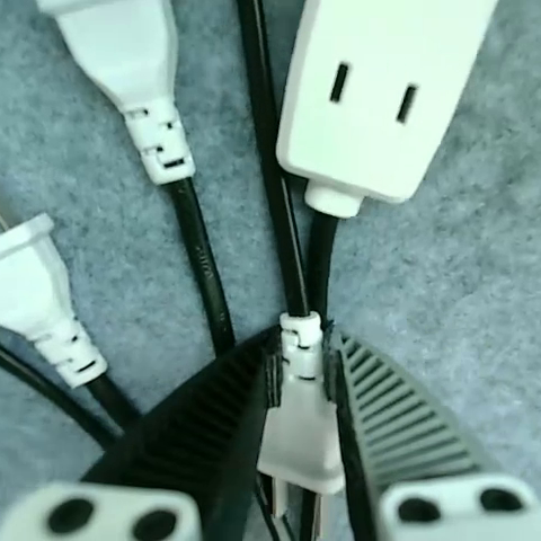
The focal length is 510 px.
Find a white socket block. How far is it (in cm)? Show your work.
Location: (388, 96)
Endpoints: (288, 78), (450, 116)
Span in pixels = sqrt((450 - 288)^2 + (116 - 78)^2) = 166 px
Physical span ≈ 3.0 cm
Distance from the camera = focal length * physical span / span in pixels = 510 * 3.0 / 166 = 9.2 cm
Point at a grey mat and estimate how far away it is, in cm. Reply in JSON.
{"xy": [540, 282], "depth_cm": 11.8}
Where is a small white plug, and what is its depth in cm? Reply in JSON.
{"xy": [298, 434], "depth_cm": 12.4}
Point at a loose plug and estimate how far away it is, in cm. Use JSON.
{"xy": [16, 287], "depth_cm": 10.4}
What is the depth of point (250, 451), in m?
0.101
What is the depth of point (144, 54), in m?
0.092
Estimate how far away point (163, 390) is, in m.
0.124
